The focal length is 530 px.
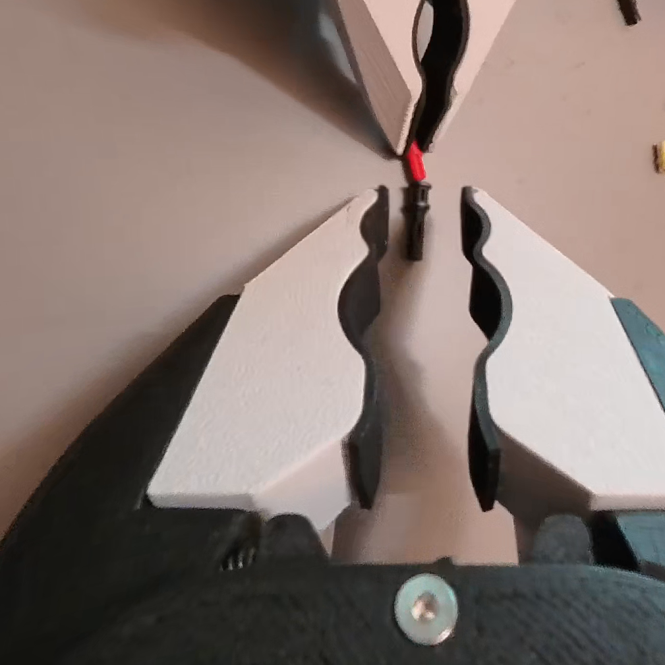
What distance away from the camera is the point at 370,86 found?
0.137m

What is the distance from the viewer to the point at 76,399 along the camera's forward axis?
0.457 feet

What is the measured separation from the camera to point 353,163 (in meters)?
0.156

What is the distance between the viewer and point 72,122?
140 mm

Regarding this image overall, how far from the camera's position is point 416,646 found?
0.053m

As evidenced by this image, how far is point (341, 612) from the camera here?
2.18 inches

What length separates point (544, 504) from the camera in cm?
6.9
